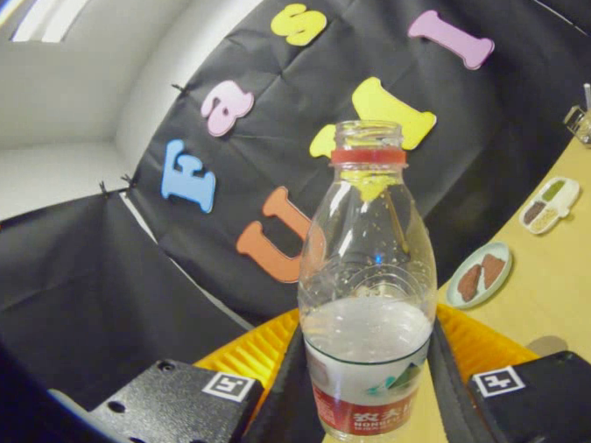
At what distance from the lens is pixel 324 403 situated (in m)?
0.116

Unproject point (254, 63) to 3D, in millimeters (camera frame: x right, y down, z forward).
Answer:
(-199, -690, 958)

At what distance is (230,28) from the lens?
102.3cm

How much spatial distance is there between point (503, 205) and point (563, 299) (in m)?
0.480

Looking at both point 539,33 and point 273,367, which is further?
point 539,33

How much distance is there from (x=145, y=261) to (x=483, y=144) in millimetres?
1298

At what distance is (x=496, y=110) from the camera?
24.21 inches

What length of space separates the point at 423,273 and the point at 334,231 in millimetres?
37

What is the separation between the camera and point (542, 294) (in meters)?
0.314

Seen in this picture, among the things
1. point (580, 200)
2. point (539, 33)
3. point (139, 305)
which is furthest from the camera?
point (139, 305)

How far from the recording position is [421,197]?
752 mm

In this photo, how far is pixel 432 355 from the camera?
9.5cm

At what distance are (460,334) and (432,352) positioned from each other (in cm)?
1.4

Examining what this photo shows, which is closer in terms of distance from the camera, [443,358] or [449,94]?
[443,358]

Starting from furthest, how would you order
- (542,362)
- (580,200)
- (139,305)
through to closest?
1. (139,305)
2. (580,200)
3. (542,362)

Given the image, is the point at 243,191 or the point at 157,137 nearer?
the point at 243,191

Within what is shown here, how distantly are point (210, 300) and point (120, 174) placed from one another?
967mm

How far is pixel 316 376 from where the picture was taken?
112mm

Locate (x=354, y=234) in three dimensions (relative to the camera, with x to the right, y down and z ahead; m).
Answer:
(0.020, 0.005, 0.097)

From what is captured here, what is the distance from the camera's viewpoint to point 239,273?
42.20 inches

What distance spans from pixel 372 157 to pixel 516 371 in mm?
94

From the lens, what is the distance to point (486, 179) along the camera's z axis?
66.2cm

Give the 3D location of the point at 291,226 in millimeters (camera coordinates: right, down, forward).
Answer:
(-16, 19, 955)
